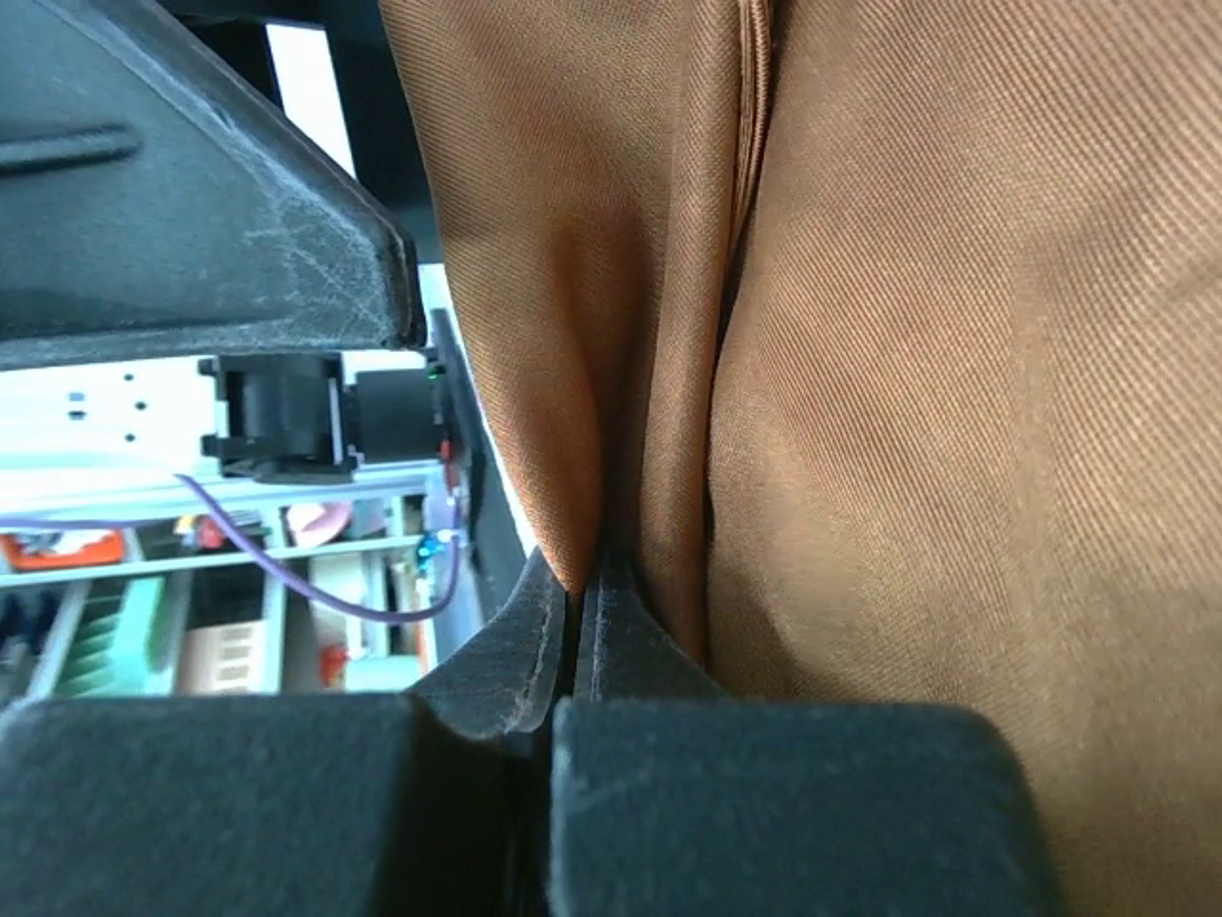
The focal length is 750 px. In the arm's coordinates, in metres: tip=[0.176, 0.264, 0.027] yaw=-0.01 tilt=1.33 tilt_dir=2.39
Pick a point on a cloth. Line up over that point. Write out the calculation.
Cloth: pixel (837, 295)
Where the gripper would land: (662, 553)
Error right in the picture ≈ 0.057 m
Error up in the picture ≈ 0.049 m
Picture right, in the arm's axes = (cos(yaw), sin(yaw)) = (cos(-0.01), sin(-0.01)) = (1.000, -0.010)
Picture up, in the arm's axes = (-sin(yaw), cos(yaw)) = (0.010, 1.000)
Move = error right × picture right + error up × picture up = 0.057 × (1.000, -0.010) + 0.049 × (0.010, 1.000) = (0.057, 0.048) m
New position = tip + move = (0.176, 0.264) + (0.057, 0.048) = (0.233, 0.312) m
Distance to move = √(0.057² + 0.048²) = 0.075 m
Lined up already (within 0.02 m)? 0.075 ≥ 0.02, so no
